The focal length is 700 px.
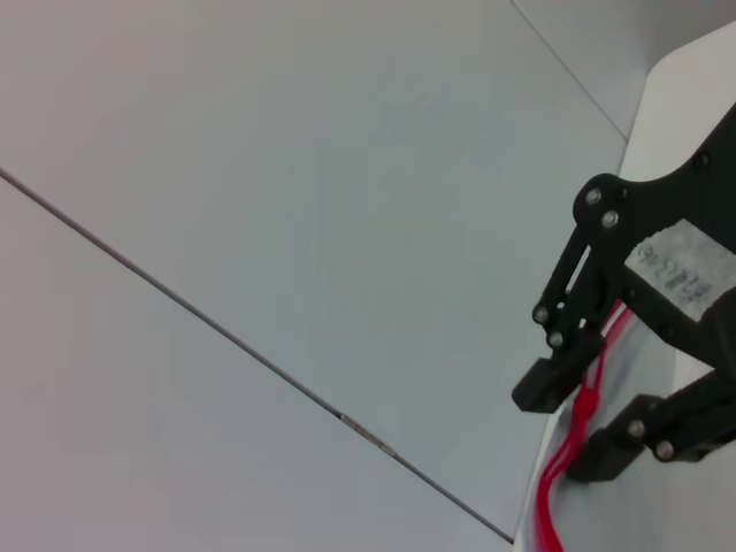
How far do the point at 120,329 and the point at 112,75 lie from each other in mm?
127

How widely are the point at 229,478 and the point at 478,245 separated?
23.7 centimetres

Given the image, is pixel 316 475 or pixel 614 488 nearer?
pixel 316 475

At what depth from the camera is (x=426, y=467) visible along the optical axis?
0.442 metres

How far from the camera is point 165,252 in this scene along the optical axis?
35.8 cm

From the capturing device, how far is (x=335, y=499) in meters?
0.399

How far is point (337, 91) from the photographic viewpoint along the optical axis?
0.434 meters

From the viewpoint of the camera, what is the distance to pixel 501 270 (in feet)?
1.656

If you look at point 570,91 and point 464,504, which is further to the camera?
point 570,91

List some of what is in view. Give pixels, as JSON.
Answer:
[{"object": "zipper", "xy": [575, 442]}]

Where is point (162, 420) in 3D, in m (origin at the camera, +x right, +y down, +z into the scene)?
(-0.097, 0.070, 0.346)

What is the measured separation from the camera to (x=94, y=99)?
34.6 centimetres

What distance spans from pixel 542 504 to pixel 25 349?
13.27 inches

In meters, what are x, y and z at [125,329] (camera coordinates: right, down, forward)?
(-0.114, 0.025, 0.342)

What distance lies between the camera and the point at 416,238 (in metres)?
0.459

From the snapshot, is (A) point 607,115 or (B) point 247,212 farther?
(A) point 607,115

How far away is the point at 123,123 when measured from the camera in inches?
13.88

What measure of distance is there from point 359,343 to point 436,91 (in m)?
0.188
